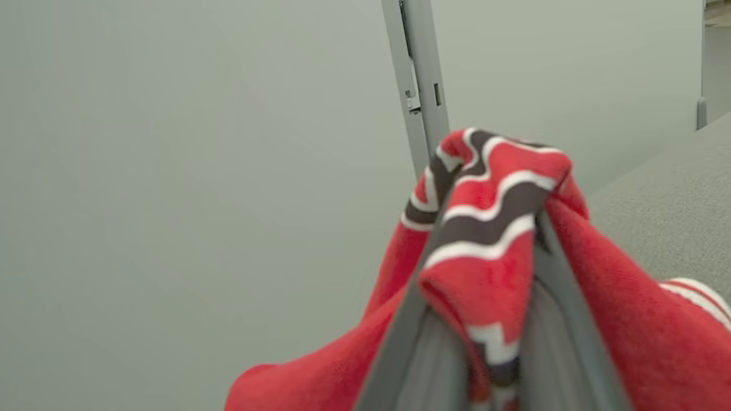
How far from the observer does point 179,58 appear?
0.57 metres

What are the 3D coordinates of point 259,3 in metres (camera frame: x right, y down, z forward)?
(-0.122, -0.236, 0.592)

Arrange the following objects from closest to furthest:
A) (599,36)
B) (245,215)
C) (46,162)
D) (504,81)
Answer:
1. (46,162)
2. (245,215)
3. (504,81)
4. (599,36)

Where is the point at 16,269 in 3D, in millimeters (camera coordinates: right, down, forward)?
(-326, 59, 545)

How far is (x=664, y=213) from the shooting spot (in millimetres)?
514

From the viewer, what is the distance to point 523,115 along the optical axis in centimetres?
86.4

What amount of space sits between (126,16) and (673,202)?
62.6 cm

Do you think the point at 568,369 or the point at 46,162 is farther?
the point at 46,162

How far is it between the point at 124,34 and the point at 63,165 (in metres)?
0.14

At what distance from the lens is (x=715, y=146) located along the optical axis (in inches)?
24.64

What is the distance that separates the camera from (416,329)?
6.8cm

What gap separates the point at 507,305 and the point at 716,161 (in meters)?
0.68

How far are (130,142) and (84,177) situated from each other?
5.3cm

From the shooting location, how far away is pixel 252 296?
0.68 meters

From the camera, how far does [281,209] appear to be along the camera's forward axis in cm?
66.9

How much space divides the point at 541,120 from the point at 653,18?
0.46 m

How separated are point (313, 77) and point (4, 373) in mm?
436

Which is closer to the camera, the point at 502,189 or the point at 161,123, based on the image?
the point at 502,189

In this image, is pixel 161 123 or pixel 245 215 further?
pixel 245 215

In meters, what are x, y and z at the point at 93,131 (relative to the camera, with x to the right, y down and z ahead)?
(-0.265, -0.076, 0.546)

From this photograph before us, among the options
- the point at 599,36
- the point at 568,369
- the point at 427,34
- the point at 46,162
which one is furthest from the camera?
the point at 599,36

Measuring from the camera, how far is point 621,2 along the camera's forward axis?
951 mm

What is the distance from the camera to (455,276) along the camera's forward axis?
69 mm
